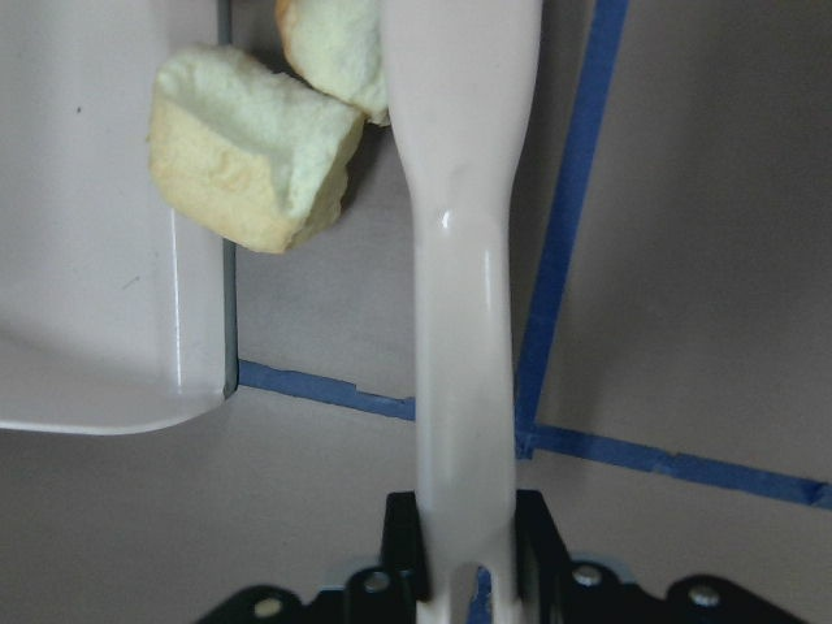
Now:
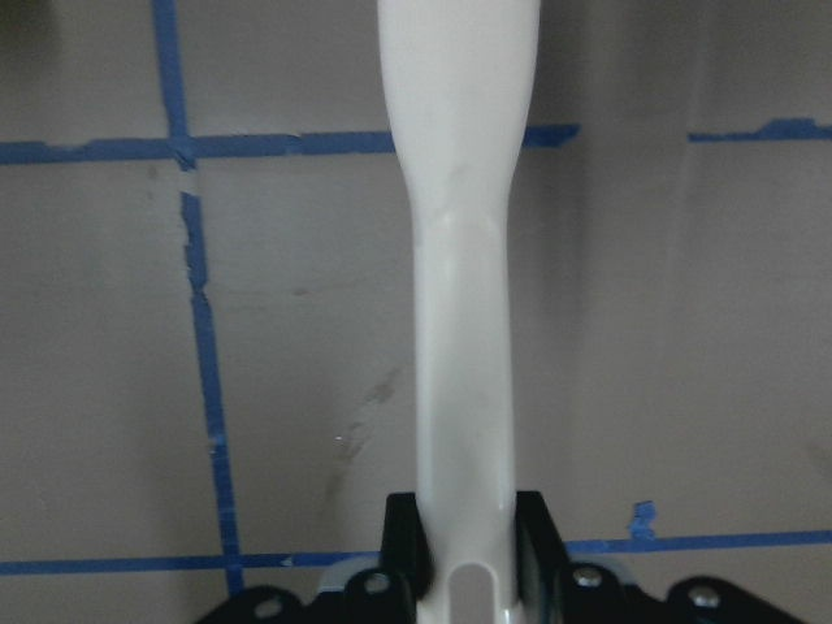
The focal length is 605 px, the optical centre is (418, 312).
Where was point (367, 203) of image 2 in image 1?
out of view
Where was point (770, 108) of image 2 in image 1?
out of view
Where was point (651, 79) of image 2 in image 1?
out of view
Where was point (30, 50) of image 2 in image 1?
[688, 331]
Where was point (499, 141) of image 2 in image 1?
moved
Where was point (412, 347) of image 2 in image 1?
out of view
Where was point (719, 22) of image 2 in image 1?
out of view
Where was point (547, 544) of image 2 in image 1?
on the gripper
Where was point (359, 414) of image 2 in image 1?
out of view
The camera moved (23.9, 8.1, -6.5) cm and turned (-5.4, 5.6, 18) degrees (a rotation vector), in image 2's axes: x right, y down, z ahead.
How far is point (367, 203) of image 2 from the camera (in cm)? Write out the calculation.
Same point in image 1: out of view, so can't triangulate
Depth by eye ~ 29.6 cm
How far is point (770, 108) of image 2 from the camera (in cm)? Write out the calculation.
Same point in image 1: out of view, so can't triangulate
Depth by eye ~ 28.6 cm
